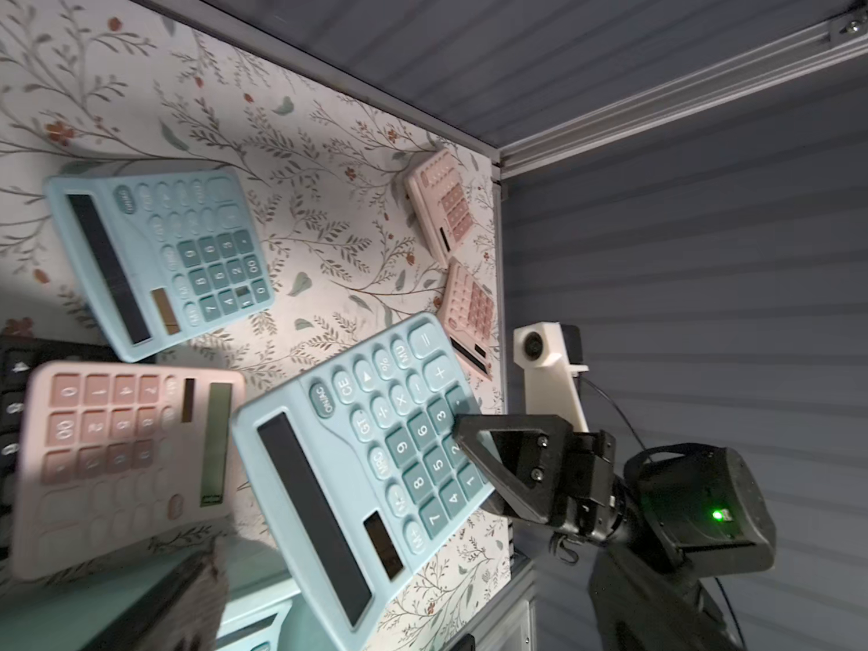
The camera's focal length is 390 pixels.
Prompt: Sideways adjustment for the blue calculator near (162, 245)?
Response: Roughly 0.185 m left for the blue calculator near (162, 245).

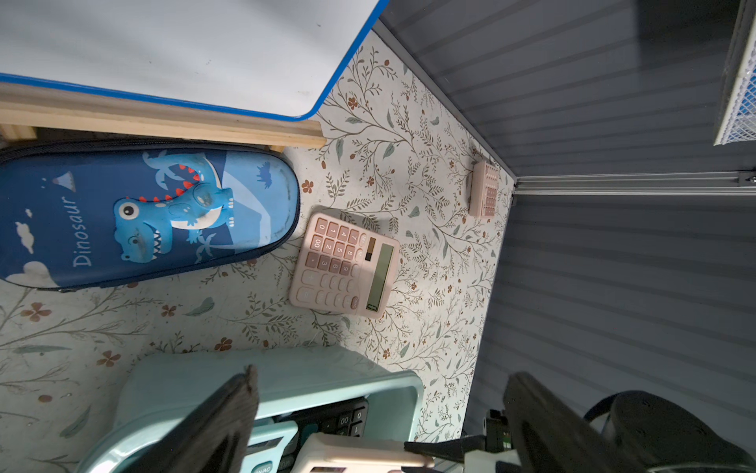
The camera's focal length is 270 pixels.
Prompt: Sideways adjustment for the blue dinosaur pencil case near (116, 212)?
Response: Roughly 0.203 m left for the blue dinosaur pencil case near (116, 212).

